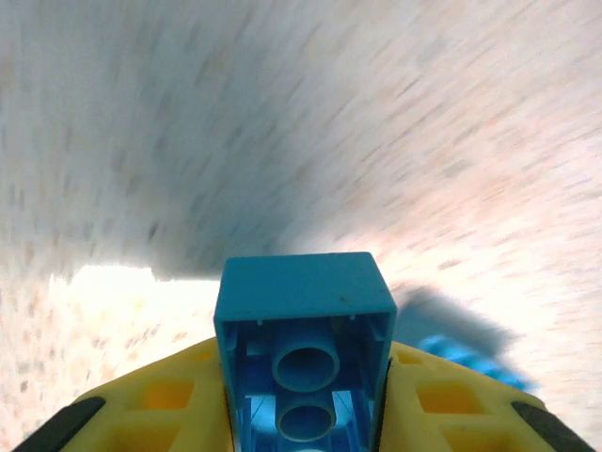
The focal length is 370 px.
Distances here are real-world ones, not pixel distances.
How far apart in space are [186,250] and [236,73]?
0.054 meters

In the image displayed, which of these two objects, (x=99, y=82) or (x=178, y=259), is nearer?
(x=99, y=82)

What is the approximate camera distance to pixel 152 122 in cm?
9.8

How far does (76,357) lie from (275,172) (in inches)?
3.40

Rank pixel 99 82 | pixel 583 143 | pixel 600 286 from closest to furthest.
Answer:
pixel 99 82 < pixel 583 143 < pixel 600 286

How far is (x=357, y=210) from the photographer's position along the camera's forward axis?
0.123m

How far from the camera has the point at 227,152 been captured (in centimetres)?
10.6

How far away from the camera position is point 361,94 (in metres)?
0.110

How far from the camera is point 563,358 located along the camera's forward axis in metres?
0.179

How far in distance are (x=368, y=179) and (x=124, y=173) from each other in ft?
0.241

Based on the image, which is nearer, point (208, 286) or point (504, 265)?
point (208, 286)

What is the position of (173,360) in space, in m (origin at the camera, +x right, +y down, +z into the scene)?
(-0.027, 0.028, 0.077)

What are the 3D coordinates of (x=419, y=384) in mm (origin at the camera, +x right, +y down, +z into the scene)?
(22, 30, 69)

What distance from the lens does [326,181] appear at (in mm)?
117

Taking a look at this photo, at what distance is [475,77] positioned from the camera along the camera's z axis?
117 millimetres

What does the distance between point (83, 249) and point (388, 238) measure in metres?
0.097

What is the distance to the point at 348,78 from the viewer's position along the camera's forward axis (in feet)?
0.352

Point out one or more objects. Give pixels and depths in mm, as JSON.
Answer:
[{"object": "held blue lego", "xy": [301, 292], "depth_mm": 67}]
